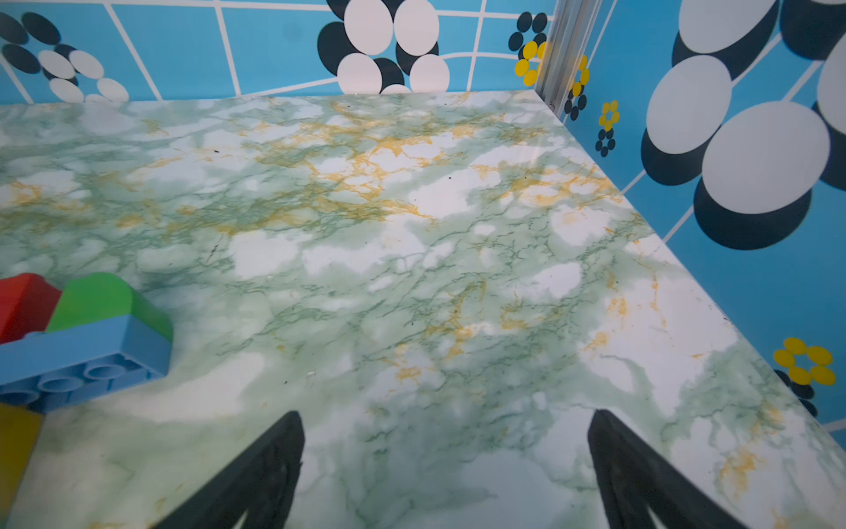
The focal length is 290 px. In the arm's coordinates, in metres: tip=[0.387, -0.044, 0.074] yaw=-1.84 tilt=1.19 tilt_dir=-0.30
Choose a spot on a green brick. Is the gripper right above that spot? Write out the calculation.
Green brick: pixel (98, 296)
Where the gripper would land: (429, 461)
Gap right in the picture ≈ -0.161 m
Gap up in the picture ≈ 0.052 m
Picture right, in the arm's axes = (cos(yaw), sin(yaw)) = (cos(-1.84), sin(-1.84)) = (-0.266, -0.964)
Picture up, in the arm's axes = (-sin(yaw), cos(yaw)) = (0.964, -0.266)
Move = gap right * picture right + gap up * picture up = -0.161 * (-0.266, -0.964) + 0.052 * (0.964, -0.266) = (0.093, 0.141) m
Target = tip + move = (0.387, -0.044) + (0.093, 0.141) = (0.480, 0.097) m
Length of the move = sqrt(0.093^2 + 0.141^2) = 0.169 m
Lined up (within 0.02 m)? 0.169 >= 0.02, so no
